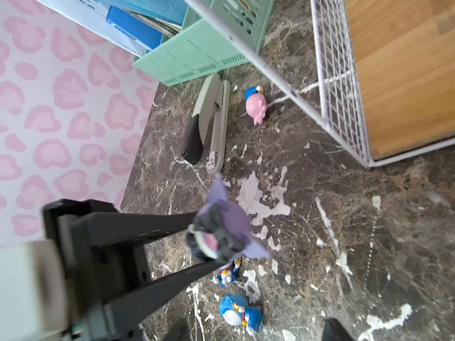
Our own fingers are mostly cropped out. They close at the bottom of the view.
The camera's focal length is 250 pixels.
Q1. Figure out the distance from the fingertips to the tiny pink toy. (in inches)
A1. Around 10.6in.

